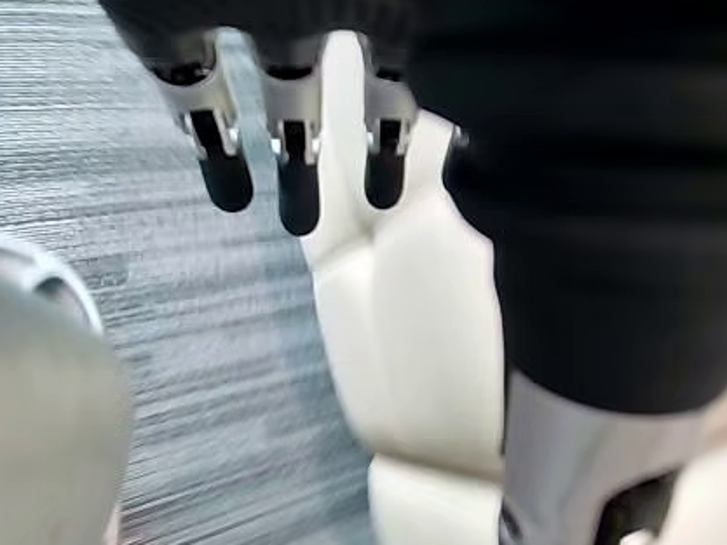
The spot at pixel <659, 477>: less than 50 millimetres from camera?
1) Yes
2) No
2) No

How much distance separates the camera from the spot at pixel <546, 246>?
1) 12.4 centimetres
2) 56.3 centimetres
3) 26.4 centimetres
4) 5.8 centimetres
4) 5.8 centimetres

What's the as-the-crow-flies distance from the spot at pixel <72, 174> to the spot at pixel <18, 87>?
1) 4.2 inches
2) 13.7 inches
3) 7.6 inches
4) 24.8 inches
1) 4.2 inches

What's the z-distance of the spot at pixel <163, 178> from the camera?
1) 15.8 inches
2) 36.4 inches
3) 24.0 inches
3) 24.0 inches

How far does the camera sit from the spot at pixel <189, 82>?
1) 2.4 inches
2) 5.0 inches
2) 5.0 inches

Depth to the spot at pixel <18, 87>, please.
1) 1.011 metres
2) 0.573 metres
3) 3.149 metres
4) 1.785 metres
2) 0.573 metres

